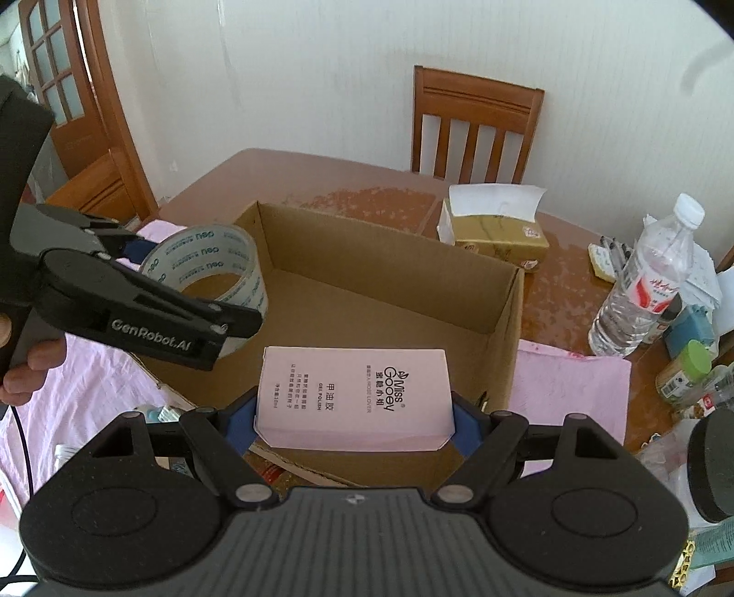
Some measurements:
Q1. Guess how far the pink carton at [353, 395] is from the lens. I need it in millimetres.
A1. 118 millimetres

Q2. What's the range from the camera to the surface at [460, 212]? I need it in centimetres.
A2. 41.0 centimetres

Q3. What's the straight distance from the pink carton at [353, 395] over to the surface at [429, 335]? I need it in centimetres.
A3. 25.9 centimetres

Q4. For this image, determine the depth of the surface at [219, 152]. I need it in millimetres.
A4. 1425 millimetres

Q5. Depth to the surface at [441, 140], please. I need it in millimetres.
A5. 948 millimetres

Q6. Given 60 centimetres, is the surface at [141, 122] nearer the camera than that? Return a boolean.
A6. false

